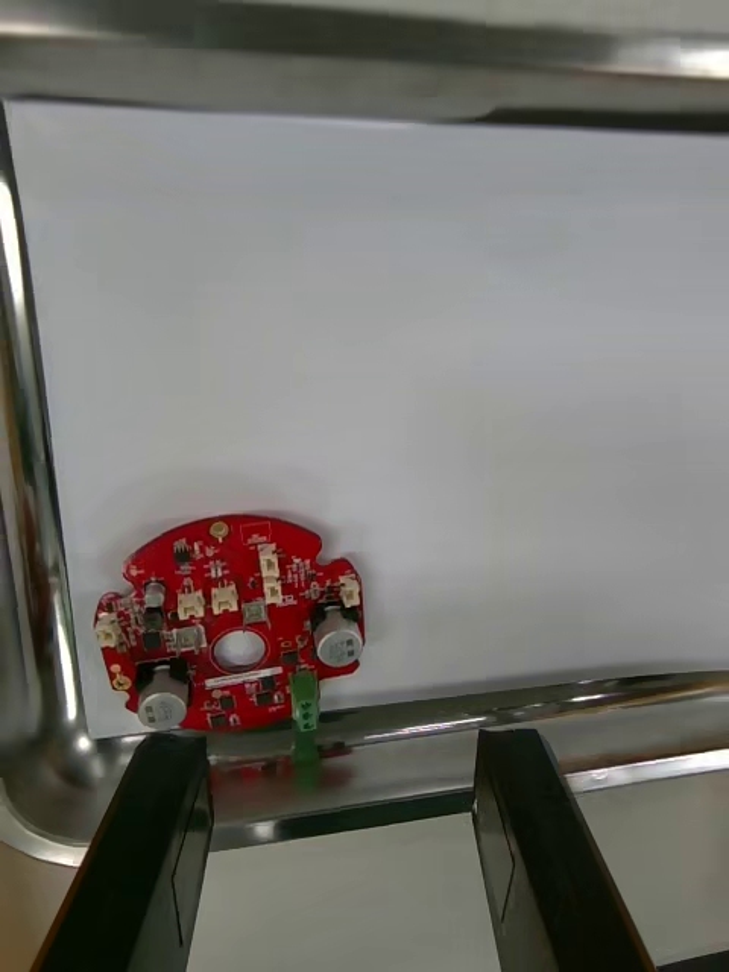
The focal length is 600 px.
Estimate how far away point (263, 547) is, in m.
0.198
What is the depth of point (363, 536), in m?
0.219
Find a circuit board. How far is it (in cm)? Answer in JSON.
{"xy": [230, 647], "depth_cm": 21.2}
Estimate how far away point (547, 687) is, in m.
0.249
